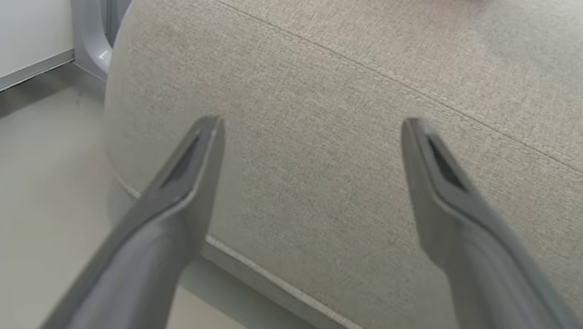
1. Quick sanity check: the spot at pixel (532, 190) more than 370 mm out from the camera? (Y/N)
N.
2. What's the depth to the spot at pixel (498, 37)?
The spot at pixel (498, 37) sits about 321 mm away.
3. Please compare the spot at pixel (399, 198) and the spot at pixel (554, 5) and say which is nearer to the camera.
The spot at pixel (399, 198) is the nearer one.
4. Say how far the spot at pixel (143, 145) is from the spot at pixel (532, 190).
It comes to 303 mm.
5. Where along the depth axis is the spot at pixel (324, 167), counting from the camera?
Approximately 313 mm.
6. Where along the depth axis is the spot at pixel (288, 322), counting from the camera?
Close to 502 mm.
7. depth of the spot at pixel (143, 145)
The spot at pixel (143, 145) sits about 386 mm away.
